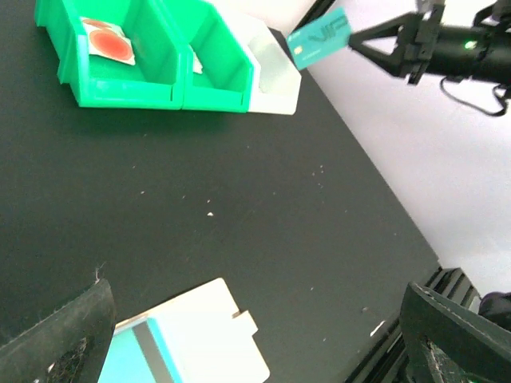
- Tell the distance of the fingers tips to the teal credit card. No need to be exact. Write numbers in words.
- forty-one centimetres
